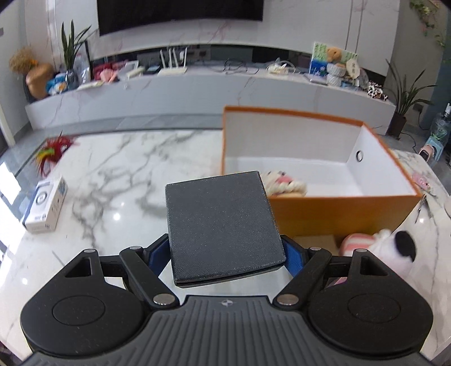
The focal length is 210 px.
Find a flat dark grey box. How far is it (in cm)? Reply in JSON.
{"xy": [223, 225], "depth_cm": 12.1}
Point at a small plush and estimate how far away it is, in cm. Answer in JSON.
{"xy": [284, 184], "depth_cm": 26.0}
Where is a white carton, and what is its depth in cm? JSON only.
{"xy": [46, 204], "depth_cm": 28.3}
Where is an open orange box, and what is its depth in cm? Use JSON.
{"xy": [338, 209], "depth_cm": 21.5}
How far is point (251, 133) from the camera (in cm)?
38.2
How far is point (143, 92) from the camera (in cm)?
130.5
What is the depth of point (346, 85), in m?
1.278
